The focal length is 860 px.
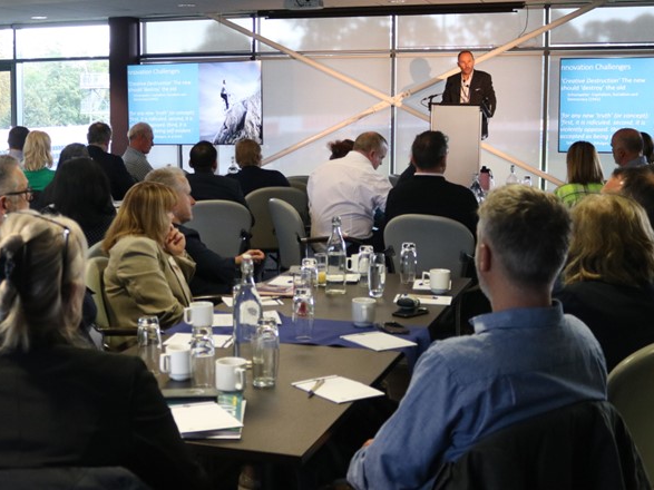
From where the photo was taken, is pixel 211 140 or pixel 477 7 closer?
pixel 477 7

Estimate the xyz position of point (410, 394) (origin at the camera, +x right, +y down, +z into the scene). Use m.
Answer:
(0.17, 0.31, 1.77)

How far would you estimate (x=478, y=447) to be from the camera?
166 centimetres

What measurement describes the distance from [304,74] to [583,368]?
10153 millimetres

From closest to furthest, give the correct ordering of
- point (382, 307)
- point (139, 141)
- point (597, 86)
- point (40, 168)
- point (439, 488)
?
point (439, 488) → point (382, 307) → point (40, 168) → point (139, 141) → point (597, 86)

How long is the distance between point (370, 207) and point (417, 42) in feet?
17.3

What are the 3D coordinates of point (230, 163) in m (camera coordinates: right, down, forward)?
(-1.37, -1.16, 12.22)

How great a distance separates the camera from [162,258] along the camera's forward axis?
12.0 feet

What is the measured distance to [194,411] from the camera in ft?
7.36

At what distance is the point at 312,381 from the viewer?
8.29ft

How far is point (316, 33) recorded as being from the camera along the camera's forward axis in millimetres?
11515

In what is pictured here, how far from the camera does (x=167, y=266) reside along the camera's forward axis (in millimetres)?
3708

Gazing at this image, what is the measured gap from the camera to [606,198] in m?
2.77

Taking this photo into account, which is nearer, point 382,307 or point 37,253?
point 37,253

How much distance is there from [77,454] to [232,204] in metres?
4.61

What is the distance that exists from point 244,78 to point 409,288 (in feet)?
26.1

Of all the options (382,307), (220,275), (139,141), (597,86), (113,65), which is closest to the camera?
(382,307)

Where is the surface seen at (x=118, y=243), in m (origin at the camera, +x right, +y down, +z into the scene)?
(-0.86, -0.01, 3.58)

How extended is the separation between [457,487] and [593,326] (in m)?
1.06

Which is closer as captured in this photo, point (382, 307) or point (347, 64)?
point (382, 307)

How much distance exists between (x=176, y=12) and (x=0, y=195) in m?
8.66

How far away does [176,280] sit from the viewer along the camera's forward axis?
3.76 m

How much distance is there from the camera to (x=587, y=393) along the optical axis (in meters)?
1.75
